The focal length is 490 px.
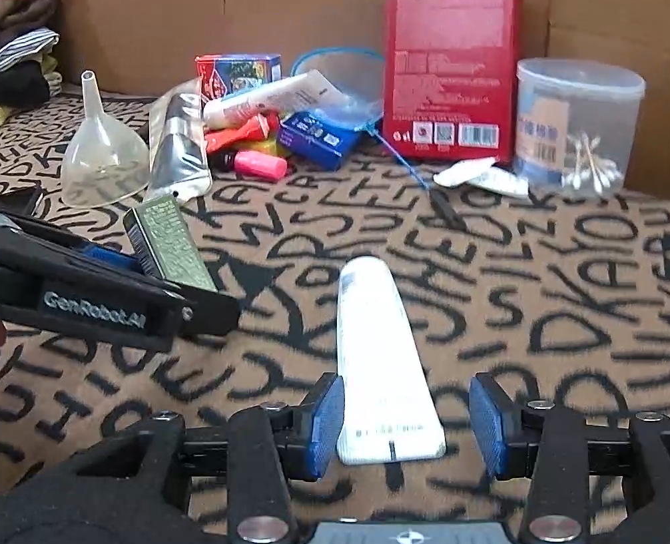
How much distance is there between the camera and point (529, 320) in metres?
0.221

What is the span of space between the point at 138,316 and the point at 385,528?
0.369ft

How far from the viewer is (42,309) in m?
0.120

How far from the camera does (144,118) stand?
0.533 meters

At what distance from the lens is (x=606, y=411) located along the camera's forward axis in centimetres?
17.2

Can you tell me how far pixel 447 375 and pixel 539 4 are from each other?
306 millimetres

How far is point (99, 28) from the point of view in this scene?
0.611 m

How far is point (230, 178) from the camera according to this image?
1.246 feet

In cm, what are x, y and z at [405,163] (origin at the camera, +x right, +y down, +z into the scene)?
(5.0, -7.9, 35.4)

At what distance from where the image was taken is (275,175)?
37.3 centimetres

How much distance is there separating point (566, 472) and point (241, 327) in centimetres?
18.5

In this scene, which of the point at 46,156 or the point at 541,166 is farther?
the point at 46,156

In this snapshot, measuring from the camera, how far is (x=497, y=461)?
9.0cm

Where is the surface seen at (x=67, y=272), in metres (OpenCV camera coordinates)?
(-0.074, 0.000, 0.124)

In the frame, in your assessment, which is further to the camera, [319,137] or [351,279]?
[319,137]

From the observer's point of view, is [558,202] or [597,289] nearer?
[597,289]

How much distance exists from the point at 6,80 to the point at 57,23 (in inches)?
5.72

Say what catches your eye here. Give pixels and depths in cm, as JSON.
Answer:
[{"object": "white plastic tube", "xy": [382, 365], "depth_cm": 19.6}]
